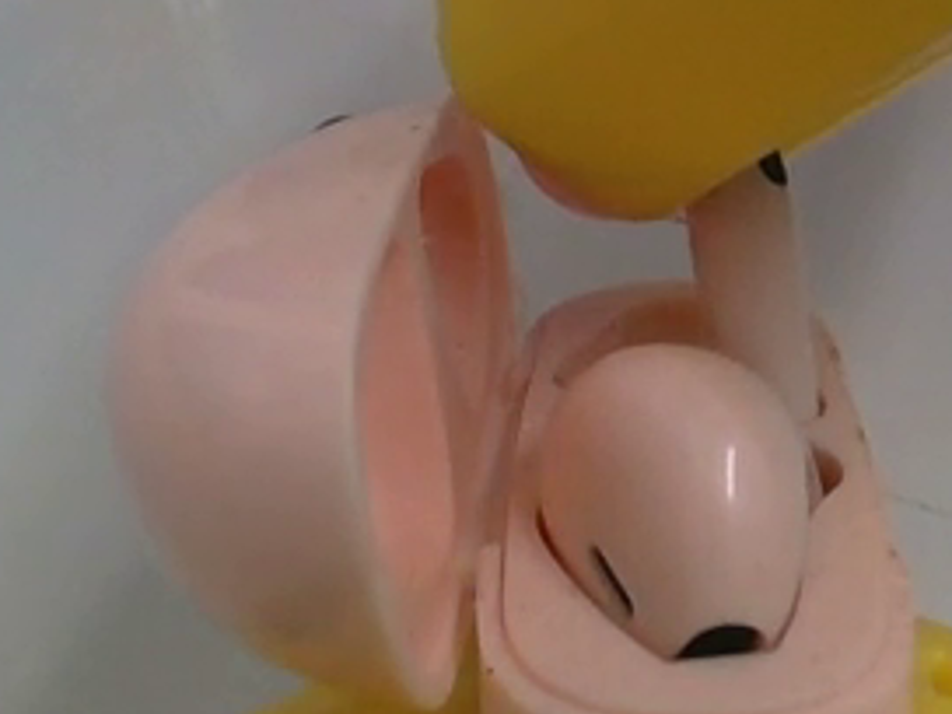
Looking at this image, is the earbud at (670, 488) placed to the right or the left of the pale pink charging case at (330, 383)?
Right
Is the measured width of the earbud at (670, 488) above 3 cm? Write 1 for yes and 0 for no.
0
